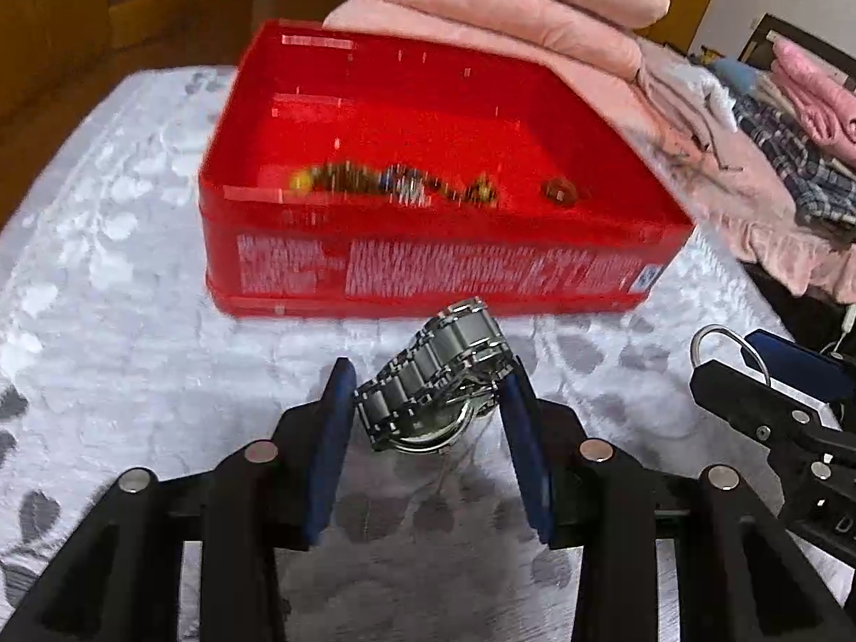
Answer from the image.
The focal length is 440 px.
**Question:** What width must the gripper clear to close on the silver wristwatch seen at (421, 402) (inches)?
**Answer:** 1.1 in

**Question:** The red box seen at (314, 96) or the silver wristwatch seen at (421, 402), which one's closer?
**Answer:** The silver wristwatch

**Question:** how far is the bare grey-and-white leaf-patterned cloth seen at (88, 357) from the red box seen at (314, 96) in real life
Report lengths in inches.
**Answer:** 10.6 in

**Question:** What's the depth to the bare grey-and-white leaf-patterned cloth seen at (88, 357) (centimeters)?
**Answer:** 14.3 cm

